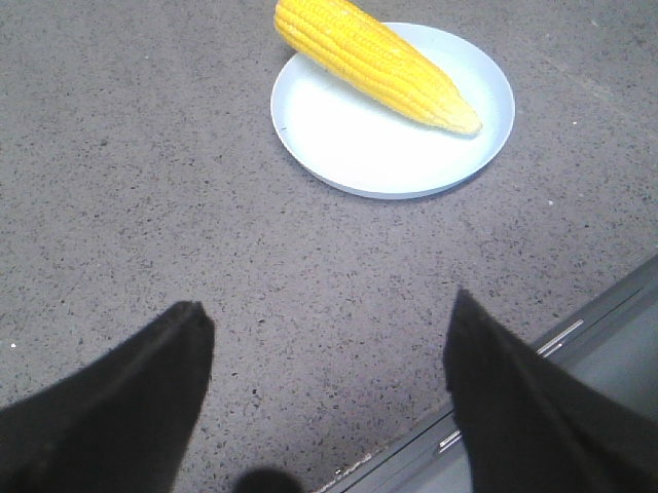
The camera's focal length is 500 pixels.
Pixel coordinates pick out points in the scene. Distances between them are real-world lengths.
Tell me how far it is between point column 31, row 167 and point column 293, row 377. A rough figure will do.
roughly 261 millimetres
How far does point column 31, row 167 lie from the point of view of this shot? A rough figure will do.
roughly 385 millimetres
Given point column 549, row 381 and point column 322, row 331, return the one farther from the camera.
point column 322, row 331
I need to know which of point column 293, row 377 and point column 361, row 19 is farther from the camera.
point column 361, row 19
